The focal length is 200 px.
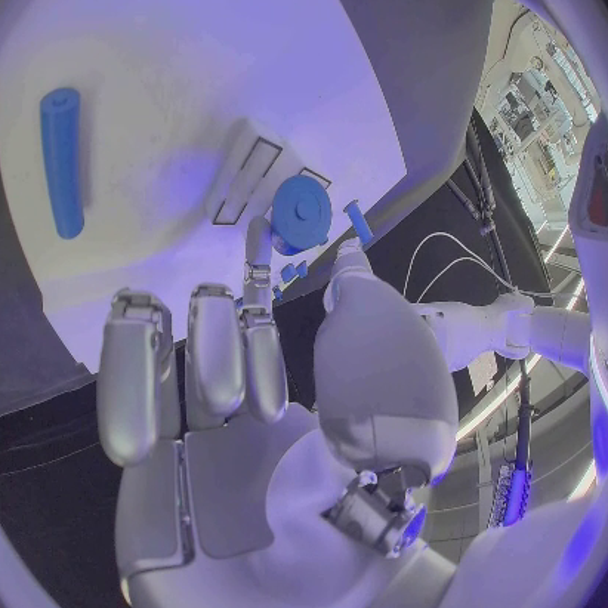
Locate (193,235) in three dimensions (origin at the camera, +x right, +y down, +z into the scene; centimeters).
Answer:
(-7.8, -3.8, 12.4)

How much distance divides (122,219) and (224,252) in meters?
0.097

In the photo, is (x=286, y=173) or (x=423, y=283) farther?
(x=423, y=283)

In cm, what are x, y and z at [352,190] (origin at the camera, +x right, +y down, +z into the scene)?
(5.6, -10.2, 21.0)

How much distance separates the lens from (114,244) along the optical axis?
81 mm

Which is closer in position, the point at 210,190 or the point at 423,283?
the point at 210,190

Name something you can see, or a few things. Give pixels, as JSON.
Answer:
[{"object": "blue cylinder", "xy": [62, 160]}]

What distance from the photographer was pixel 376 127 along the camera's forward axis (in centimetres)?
13.6

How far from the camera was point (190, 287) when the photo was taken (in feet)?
0.591

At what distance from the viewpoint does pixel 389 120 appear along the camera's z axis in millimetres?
135

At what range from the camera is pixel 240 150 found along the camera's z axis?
0.083m

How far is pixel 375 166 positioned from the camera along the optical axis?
19.1cm

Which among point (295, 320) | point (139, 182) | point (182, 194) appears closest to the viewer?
point (139, 182)

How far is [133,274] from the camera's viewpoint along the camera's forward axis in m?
0.111

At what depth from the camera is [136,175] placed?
63 mm

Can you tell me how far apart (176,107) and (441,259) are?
0.782 m

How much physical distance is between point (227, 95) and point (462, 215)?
78.8cm

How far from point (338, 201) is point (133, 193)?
19.5 centimetres
